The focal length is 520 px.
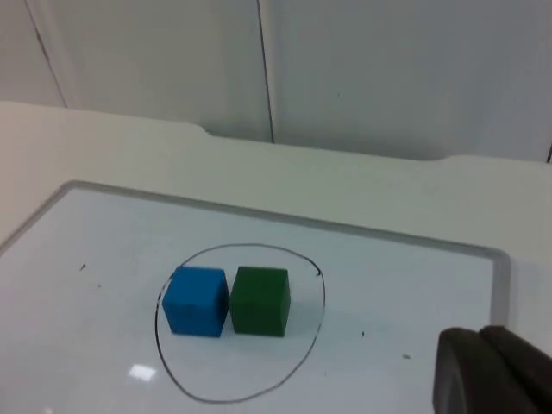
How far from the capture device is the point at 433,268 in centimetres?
57.7

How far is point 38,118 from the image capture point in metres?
0.923

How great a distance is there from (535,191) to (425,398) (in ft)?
1.164

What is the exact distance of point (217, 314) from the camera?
1.672 ft

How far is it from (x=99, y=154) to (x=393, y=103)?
1.473 ft

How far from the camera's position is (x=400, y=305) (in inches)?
21.23

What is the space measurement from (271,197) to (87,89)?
419mm

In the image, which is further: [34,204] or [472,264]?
[34,204]

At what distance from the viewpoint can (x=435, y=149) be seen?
76.8 centimetres

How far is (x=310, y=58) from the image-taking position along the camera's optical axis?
2.410 feet

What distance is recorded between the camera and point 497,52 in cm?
64.3

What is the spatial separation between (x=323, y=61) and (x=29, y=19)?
0.481 meters

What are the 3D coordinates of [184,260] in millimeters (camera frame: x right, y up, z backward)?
(-106, -46, -614)

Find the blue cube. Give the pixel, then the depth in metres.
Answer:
[196,300], 0.495 metres

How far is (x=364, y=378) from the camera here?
1.563ft

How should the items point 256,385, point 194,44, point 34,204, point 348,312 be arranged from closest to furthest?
point 256,385 → point 348,312 → point 34,204 → point 194,44

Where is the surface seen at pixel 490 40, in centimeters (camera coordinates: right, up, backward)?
(25.8, 21.8, -63.6)

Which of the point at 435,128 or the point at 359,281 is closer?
the point at 359,281
